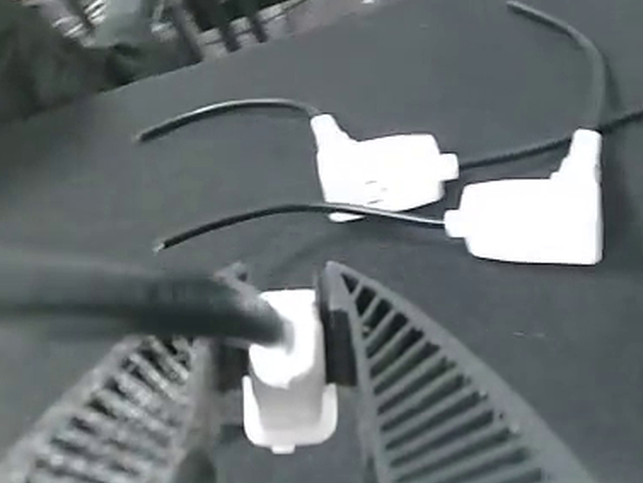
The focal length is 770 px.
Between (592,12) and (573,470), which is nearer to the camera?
(573,470)

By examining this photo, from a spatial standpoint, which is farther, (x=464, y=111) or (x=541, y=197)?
(x=464, y=111)

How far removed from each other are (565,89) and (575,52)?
0.026m

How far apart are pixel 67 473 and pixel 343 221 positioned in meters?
0.262

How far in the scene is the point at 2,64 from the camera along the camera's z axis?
453 millimetres

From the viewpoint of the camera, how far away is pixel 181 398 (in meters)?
0.100

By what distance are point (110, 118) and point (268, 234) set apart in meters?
0.151

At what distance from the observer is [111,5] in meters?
0.734

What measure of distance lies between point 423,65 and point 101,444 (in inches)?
13.02

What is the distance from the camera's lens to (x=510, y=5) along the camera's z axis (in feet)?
1.309

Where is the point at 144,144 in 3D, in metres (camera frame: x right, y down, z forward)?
(-0.097, -0.053, 0.423)

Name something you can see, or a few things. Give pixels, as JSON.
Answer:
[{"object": "thick black cord", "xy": [60, 287]}]

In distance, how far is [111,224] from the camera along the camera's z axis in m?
0.391

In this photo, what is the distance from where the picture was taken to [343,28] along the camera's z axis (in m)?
0.433

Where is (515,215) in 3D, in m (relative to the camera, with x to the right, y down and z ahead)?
(0.075, -0.010, 0.299)

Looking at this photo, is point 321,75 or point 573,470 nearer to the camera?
point 573,470

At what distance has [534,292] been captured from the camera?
0.294m

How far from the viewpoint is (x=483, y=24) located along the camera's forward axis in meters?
0.397
